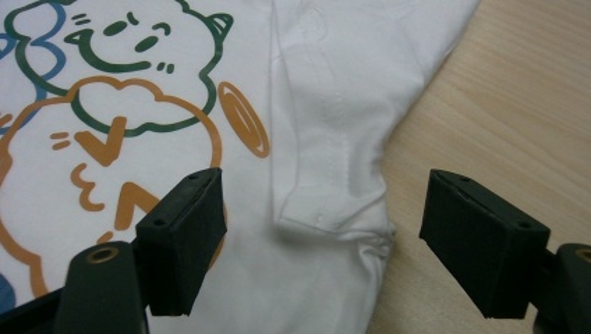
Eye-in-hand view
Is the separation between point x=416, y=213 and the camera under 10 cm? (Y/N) N
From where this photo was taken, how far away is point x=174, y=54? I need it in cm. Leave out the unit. 15.3
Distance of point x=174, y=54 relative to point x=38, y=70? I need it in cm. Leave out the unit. 6.4
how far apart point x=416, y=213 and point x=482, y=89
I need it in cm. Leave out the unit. 8.5
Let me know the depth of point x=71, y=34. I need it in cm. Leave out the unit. 15.5
